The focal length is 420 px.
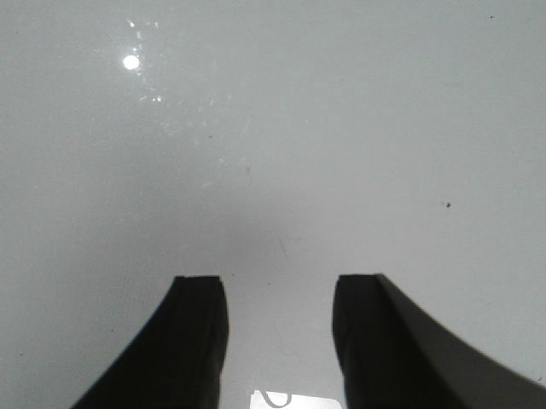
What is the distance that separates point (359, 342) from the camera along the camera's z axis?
0.277ft

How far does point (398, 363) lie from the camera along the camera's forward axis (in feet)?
0.26

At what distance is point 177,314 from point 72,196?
0.755 feet

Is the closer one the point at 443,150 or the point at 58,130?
the point at 58,130

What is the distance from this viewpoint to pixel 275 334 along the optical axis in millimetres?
280

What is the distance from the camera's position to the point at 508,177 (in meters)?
0.33

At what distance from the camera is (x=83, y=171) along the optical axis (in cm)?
29.5

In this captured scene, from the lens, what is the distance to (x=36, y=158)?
0.964 feet

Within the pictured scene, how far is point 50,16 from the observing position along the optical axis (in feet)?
1.05

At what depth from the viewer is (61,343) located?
26.6 cm

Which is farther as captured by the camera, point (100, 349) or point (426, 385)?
point (100, 349)

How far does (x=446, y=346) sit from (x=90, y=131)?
286mm

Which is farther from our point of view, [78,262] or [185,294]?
[78,262]

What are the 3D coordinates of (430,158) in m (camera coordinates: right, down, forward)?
(0.123, -0.028, 0.324)

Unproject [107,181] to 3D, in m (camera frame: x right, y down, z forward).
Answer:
(-0.113, -0.010, 0.295)

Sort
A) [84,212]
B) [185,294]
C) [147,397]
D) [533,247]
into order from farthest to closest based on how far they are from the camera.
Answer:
[533,247], [84,212], [185,294], [147,397]

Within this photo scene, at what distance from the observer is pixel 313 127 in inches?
12.62

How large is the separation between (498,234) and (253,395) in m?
0.21

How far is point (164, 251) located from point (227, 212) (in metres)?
0.05

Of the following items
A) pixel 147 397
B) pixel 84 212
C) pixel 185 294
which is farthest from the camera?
pixel 84 212

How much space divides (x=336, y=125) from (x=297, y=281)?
0.12 m

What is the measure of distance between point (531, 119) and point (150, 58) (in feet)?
1.00

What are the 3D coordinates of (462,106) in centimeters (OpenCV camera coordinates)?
(15.4, -7.0, 33.8)
